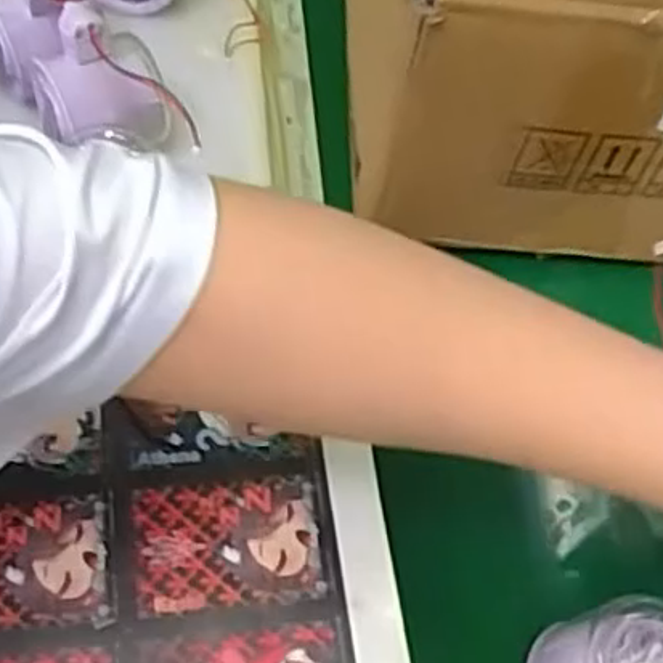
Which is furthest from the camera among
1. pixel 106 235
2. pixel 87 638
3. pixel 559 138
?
pixel 559 138

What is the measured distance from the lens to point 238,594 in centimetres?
41.8

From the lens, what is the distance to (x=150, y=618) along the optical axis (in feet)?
1.347

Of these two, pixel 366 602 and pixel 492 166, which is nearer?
pixel 366 602

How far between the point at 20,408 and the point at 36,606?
0.137m

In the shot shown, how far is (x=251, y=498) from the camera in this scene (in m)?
0.439

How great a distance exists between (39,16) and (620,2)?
0.278m

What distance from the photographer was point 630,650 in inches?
15.77

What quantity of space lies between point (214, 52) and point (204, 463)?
0.259 meters

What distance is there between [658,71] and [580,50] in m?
0.039

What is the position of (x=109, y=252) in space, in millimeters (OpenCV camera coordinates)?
(-64, -23, 290)

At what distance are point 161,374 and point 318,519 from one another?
0.467 ft

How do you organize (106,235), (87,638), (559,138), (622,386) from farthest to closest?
(559,138) > (87,638) > (622,386) > (106,235)

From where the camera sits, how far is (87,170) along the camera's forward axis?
11.71 inches

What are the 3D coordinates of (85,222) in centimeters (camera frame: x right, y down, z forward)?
(-7.1, -3.2, 28.8)

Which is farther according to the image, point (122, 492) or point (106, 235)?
point (122, 492)

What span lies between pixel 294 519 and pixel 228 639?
0.059 metres

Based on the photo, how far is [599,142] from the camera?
47.9cm

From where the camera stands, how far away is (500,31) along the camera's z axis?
42.5 centimetres

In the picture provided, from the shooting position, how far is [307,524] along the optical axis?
17.18 inches

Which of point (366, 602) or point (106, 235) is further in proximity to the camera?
point (366, 602)

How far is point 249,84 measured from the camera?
1.917 feet

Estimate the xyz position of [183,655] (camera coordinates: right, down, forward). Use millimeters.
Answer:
(-60, 133, 404)
